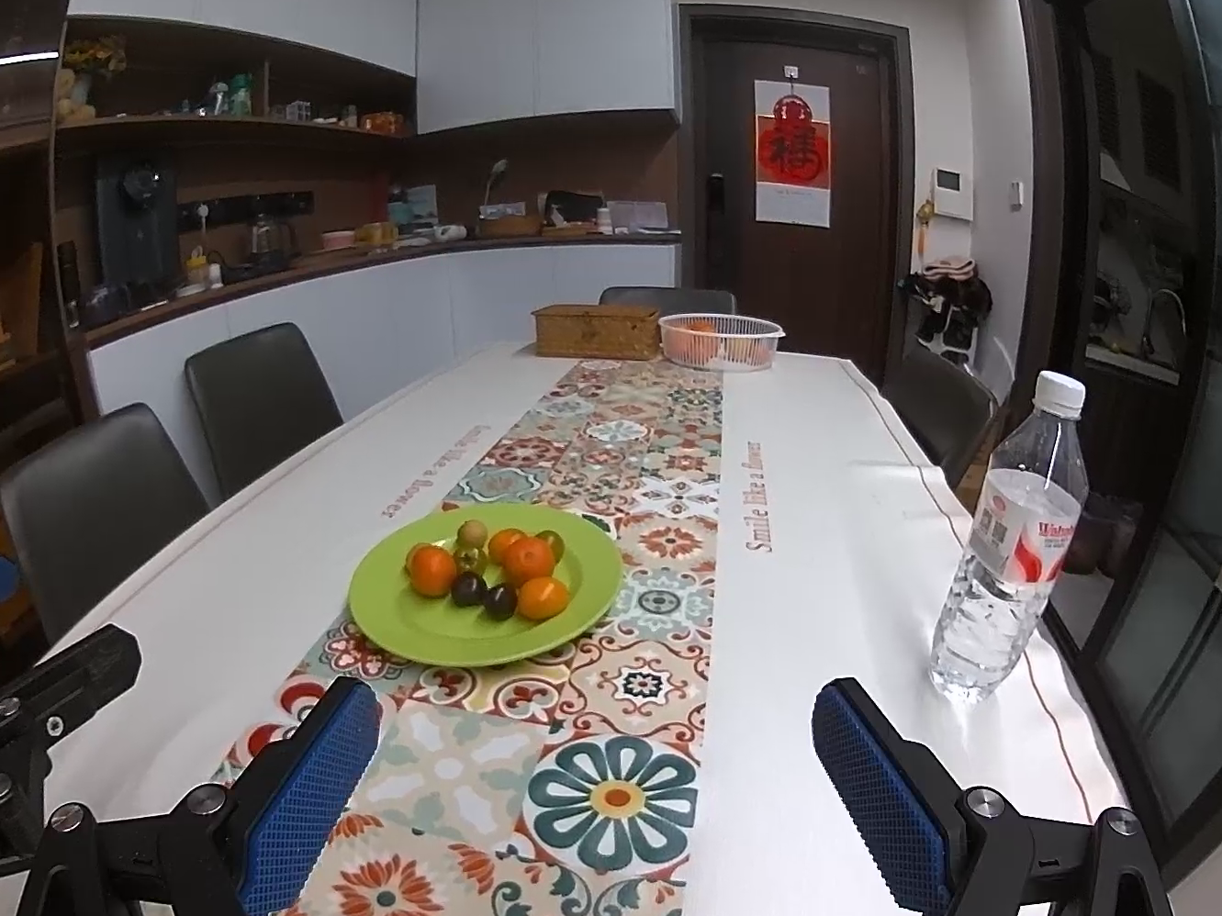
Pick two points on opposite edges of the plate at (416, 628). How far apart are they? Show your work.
Actual size ≈ 21.8 cm
Edge pixels: (348, 599), (622, 570)
Size in the image = √((622 - 348)² + (599 - 570)²) = 276 px
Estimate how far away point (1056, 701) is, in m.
0.298
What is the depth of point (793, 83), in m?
1.799
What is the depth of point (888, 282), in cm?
207.4
